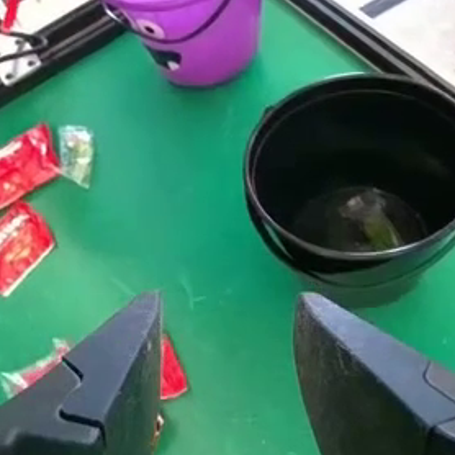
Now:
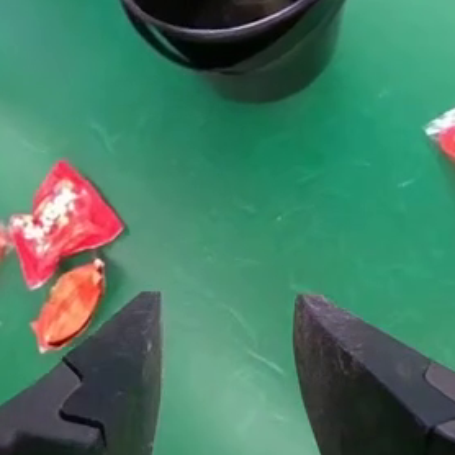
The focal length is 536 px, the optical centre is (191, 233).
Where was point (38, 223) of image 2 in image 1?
hidden
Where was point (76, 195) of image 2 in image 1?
hidden
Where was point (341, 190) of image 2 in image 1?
hidden
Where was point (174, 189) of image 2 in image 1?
[243, 364]
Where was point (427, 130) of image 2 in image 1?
out of view
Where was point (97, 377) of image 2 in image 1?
on the gripper
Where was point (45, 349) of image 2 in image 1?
out of view
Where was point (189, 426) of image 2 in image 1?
out of view
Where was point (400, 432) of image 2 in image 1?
on the gripper
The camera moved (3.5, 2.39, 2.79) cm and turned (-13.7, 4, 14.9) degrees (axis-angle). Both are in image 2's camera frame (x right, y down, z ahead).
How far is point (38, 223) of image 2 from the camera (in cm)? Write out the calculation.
In image 1: hidden, so can't triangulate
Depth by eye ≈ 39.8 cm
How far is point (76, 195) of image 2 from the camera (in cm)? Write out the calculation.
In image 1: hidden, so can't triangulate
Depth by eye ≈ 39.9 cm
